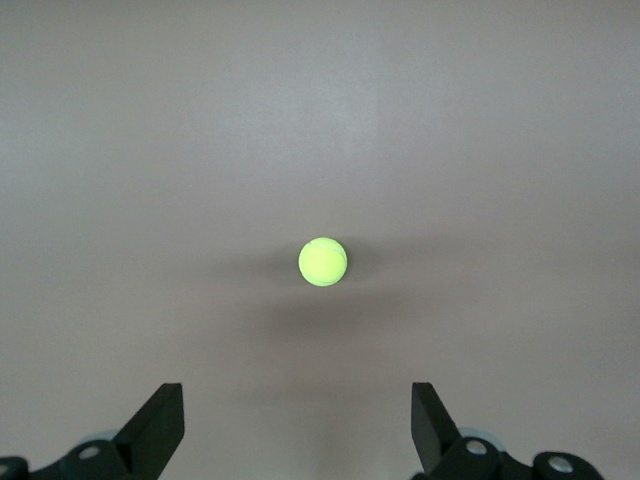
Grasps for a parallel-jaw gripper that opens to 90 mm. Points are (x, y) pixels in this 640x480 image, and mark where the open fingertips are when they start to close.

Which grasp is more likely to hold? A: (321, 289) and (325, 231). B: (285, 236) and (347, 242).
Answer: A

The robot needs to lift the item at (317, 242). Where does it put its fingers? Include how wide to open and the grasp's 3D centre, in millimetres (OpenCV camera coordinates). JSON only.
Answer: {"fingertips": [[292, 257], [353, 264]], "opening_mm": 81, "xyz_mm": [0, 22, 510]}

